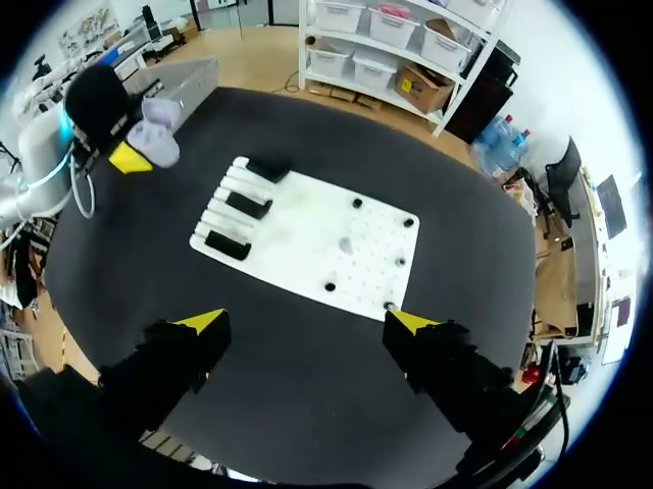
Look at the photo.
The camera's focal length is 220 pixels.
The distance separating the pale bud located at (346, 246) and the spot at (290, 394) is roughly 20 cm.
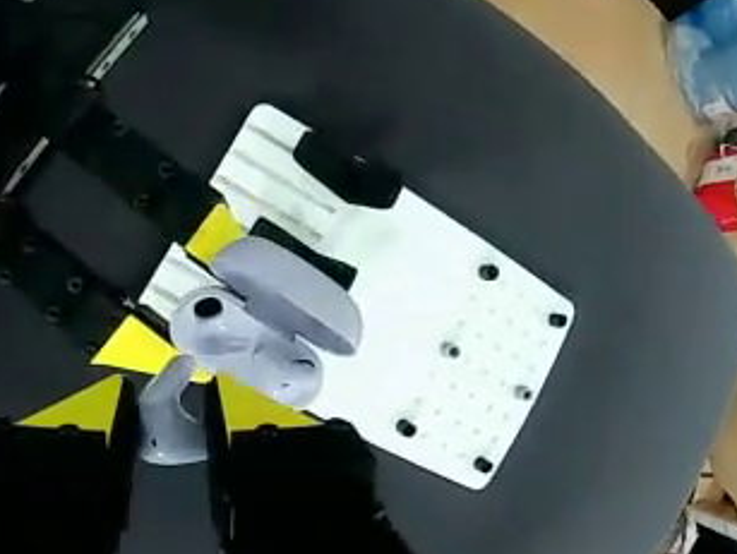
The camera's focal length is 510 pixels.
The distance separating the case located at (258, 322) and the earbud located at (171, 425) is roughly 5 cm.
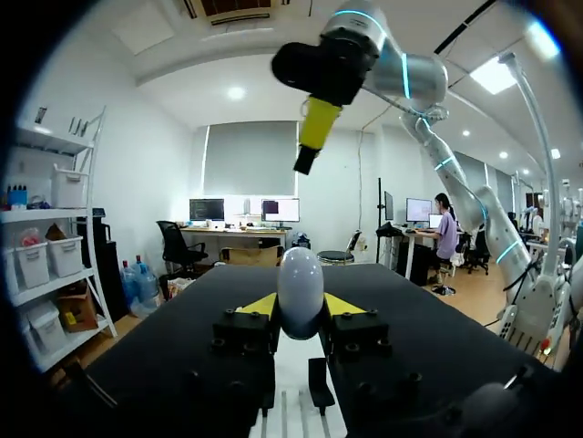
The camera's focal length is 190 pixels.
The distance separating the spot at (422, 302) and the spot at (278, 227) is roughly 215 cm.
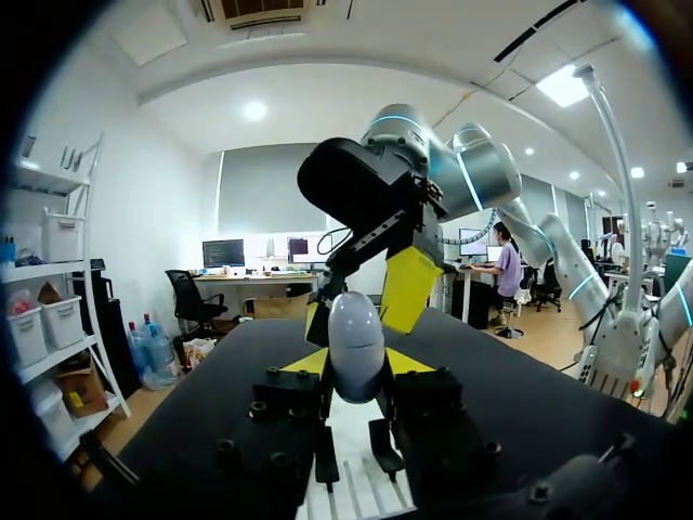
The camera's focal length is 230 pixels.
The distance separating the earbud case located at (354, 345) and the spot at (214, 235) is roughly 315 cm.
